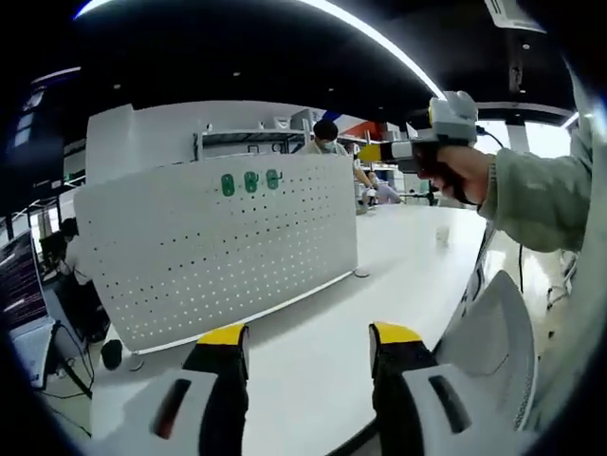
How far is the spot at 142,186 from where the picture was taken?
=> Roughly 268mm
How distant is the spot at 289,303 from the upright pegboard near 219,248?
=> Roughly 236mm
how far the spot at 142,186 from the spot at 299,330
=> Roughly 427mm
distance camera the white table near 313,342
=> Roughly 356mm
